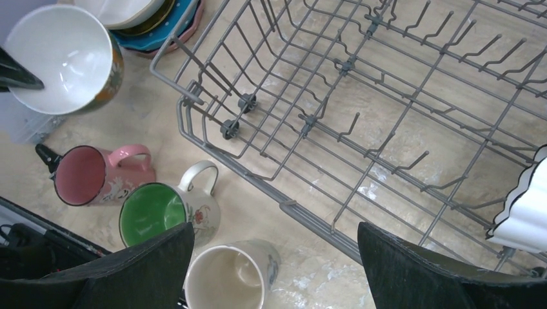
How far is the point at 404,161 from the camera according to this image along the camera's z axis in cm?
40.1

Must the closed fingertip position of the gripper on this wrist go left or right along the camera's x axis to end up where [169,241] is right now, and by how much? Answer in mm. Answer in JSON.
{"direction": "left", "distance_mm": 41}

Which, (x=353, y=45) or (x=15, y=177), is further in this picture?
(x=15, y=177)

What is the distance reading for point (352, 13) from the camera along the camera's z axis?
0.437 metres

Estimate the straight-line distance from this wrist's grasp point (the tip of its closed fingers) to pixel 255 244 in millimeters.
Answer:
247

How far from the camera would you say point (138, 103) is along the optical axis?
53.1cm

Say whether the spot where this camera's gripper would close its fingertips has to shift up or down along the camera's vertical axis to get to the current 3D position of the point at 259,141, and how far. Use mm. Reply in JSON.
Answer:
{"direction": "up", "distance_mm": 62}

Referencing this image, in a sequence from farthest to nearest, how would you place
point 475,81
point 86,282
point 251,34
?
point 251,34, point 475,81, point 86,282

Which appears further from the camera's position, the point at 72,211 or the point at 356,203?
the point at 72,211

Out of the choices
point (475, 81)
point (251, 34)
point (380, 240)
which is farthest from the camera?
point (251, 34)

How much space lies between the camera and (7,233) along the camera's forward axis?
53.4 centimetres

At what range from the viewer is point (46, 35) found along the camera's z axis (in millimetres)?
407

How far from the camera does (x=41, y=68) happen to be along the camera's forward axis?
16.36 inches

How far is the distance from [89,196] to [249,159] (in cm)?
24.0

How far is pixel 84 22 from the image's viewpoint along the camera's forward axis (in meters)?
0.401

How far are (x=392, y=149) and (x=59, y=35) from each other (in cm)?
52.2

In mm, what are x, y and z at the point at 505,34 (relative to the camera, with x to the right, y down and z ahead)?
(323, -176, 394)

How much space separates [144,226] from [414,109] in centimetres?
42.6

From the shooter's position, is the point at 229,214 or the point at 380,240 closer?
the point at 380,240

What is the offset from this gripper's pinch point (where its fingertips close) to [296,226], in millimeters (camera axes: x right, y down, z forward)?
(30, 71, 291)

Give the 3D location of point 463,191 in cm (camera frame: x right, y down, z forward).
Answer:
(25.2, 4.6, 37.7)

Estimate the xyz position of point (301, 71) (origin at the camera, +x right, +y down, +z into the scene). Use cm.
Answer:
(3.7, -14.1, 45.2)

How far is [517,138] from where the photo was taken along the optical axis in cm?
36.9

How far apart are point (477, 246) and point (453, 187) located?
0.081 meters

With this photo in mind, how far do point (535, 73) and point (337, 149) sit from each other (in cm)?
28.3

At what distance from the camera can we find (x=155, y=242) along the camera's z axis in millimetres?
106

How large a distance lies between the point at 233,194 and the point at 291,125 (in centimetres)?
14.9
